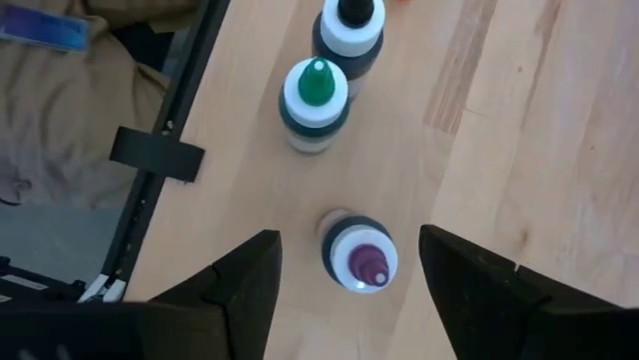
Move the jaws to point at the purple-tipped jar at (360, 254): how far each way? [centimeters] right: 0.5, down: 1.4
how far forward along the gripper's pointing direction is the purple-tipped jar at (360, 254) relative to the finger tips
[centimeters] 1.0
